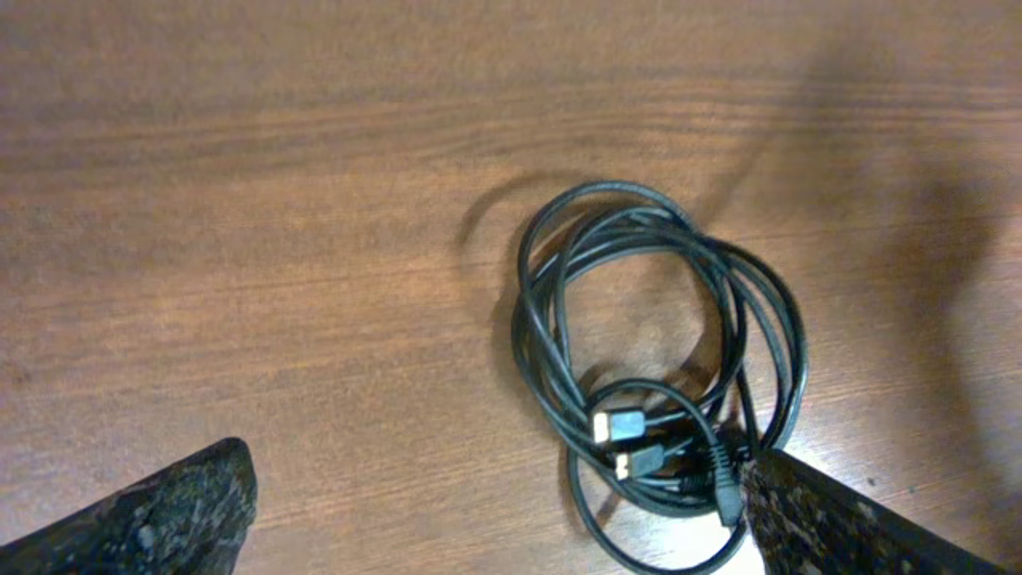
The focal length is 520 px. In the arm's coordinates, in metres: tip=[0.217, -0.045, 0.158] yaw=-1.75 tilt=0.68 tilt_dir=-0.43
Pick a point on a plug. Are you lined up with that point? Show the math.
Plug: pixel (618, 424)
Where the gripper would land if lowered straight down: (441, 423)
Offset right in the image: about 0.083 m
Offset up in the image: about 0.001 m
Image right, in the arm's axes = (cos(yaw), sin(yaw)) = (cos(-1.75), sin(-1.75)) = (-0.178, -0.984)
Image up, in the arm's axes = (-sin(yaw), cos(yaw)) = (0.984, -0.178)
Move = offset right * image right + offset up * image up = 0.083 * (-0.178, -0.984) + 0.001 * (0.984, -0.178) = (-0.014, -0.082) m
Target = tip + move = (0.217, -0.045) + (-0.014, -0.082) = (0.203, -0.127) m
Distance to move = sqrt((-0.014)^2 + (-0.082)^2) = 0.083 m
Lined up (within 0.02 m)? 0.083 >= 0.02, so no
